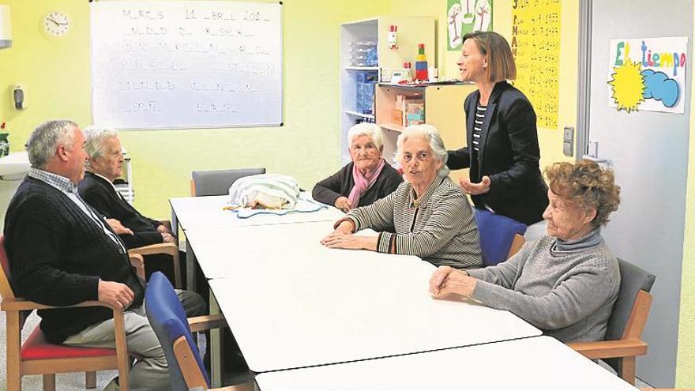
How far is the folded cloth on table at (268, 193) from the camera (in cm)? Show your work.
Edges: (228, 191), (299, 191)
True size ~ 35.1 cm
Size in the image = 299 - 228 = 71 px
Focal length ~ 790 px
Depth = focal length * true size / size in the image = 790 * 35.1 / 71 = 390.5 cm
